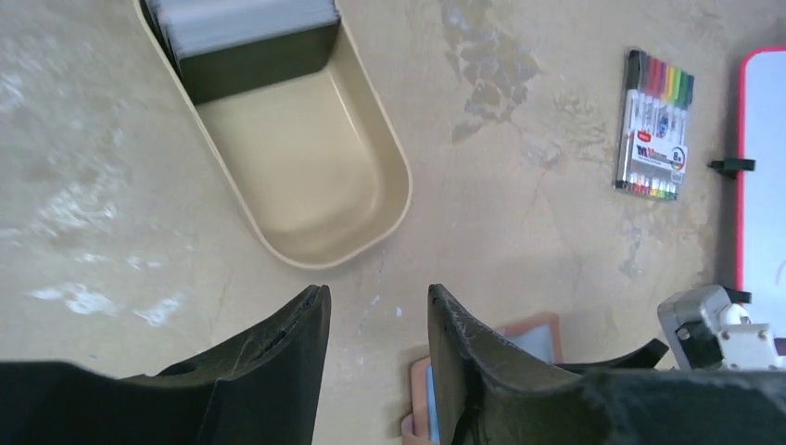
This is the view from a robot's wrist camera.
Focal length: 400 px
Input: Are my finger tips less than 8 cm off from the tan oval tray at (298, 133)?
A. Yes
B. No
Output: B
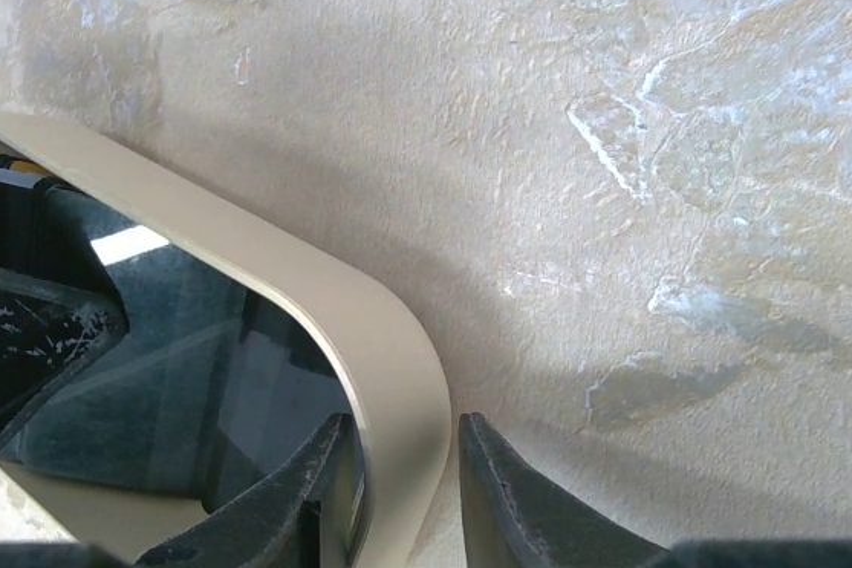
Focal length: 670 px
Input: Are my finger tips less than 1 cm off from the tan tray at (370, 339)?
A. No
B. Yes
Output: A
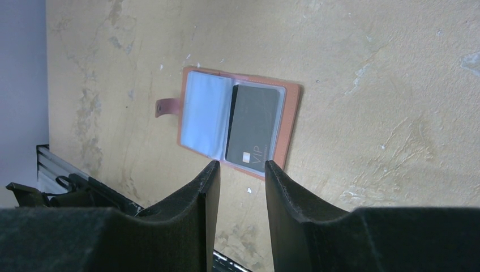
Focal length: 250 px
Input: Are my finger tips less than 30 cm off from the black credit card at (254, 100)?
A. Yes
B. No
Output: A
